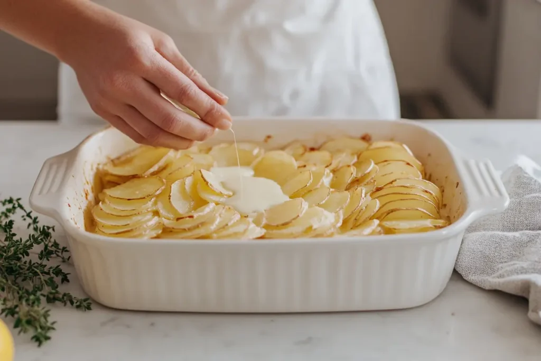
Question: How far does the camera sit from the spot at column 141, row 179 (centimetres)? Round it.
Answer: 87

Question: From the camera, how far is the spot at column 354, row 22 (centimetres)? Round it.
Answer: 105

Question: Depth of the sliced potato located at column 412, row 225 from the viewer (centimetres)? Round it.
Answer: 78

Question: I'd like the distance from the camera to the spot at column 337, row 40. Answer in centimetres. Round it.
Answer: 103

Question: Less than 100 cm from the camera: is that where the spot at column 470, row 187 is?
Answer: Yes

Question: In three-dimensional space, how far apart are the sliced potato located at column 412, row 225 and the spot at column 470, row 187 (centimetres)? Round it.
Answer: 6

Question: Distance of the spot at column 337, row 40 relative to the spot at column 141, row 179 (centimetres)? Round it.
Answer: 29

